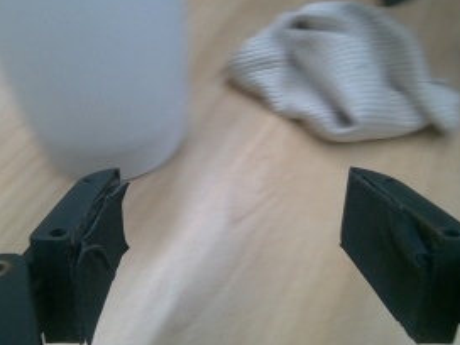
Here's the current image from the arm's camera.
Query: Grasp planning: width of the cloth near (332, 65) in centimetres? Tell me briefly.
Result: 11.3 cm wide.
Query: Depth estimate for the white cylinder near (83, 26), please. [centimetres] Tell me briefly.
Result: Somewhere near 11.9 cm.
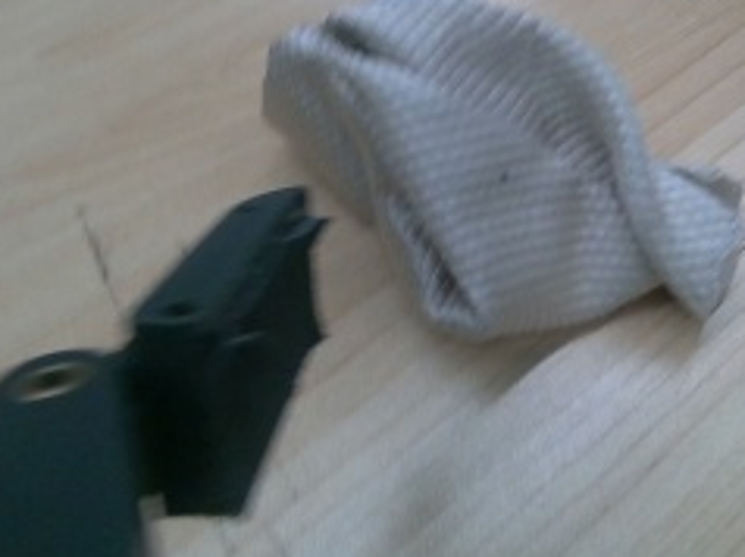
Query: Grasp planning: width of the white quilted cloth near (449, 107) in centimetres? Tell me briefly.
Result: 6.5 cm wide.
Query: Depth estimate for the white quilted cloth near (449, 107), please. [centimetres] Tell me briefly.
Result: Somewhere near 14.2 cm.
